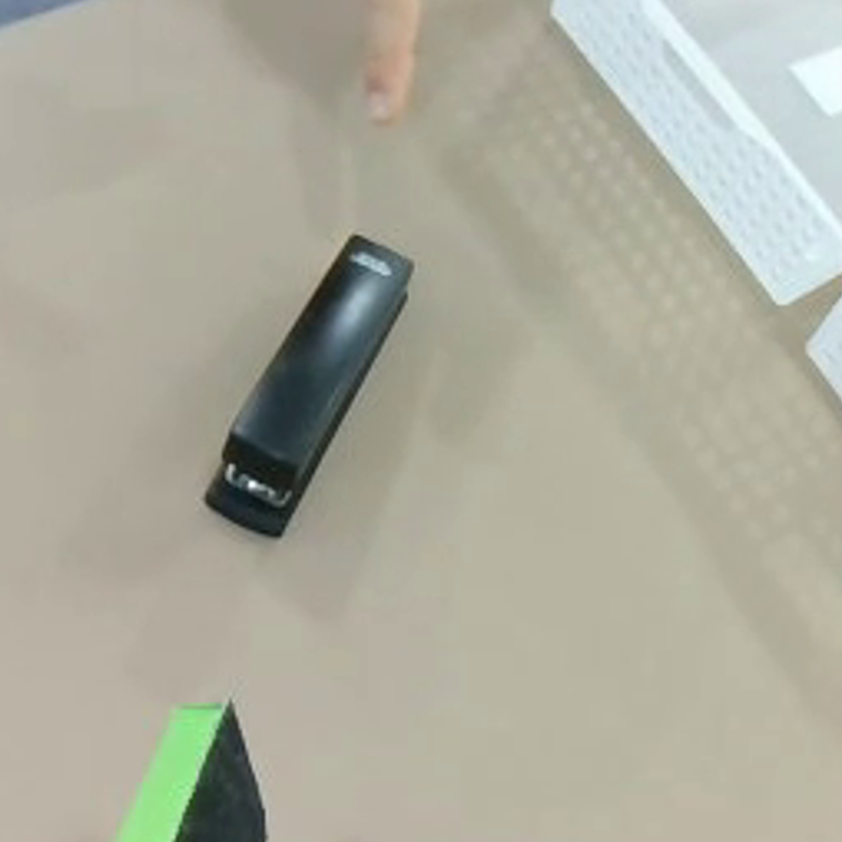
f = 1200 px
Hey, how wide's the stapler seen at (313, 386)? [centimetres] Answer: 3.2
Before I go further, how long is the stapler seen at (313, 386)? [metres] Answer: 0.119
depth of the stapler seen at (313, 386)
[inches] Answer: 16.6
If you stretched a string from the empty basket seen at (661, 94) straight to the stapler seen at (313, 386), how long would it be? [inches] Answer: 9.2
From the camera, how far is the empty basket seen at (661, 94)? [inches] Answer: 21.5
